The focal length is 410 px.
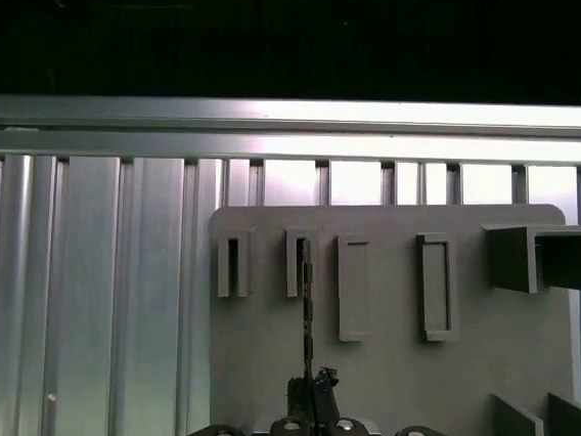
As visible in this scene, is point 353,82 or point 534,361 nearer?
point 534,361

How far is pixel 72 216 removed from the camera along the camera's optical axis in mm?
238

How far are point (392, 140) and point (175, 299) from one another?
0.523 ft

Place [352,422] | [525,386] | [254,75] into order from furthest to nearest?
[254,75] → [525,386] → [352,422]

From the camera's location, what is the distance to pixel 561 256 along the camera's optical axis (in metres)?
0.221

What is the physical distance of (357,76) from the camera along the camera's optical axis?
0.932 metres

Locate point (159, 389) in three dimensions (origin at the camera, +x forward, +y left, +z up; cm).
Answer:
(23.4, 7.7, -10.0)

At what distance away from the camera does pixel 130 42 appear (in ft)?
3.066

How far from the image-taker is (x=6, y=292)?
235 mm

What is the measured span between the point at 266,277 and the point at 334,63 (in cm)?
80.9

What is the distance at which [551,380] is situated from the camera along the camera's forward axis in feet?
0.758

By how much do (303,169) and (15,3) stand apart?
109.8cm

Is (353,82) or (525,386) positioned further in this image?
(353,82)

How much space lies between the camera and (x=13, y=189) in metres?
0.238

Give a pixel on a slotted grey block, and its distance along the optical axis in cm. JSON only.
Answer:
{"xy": [299, 261], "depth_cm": 22.2}

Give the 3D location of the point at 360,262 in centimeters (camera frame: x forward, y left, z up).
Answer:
(22.6, -3.9, -2.5)

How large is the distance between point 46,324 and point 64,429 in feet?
0.203

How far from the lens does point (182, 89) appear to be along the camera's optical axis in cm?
93.3

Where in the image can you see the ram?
[306, 317]
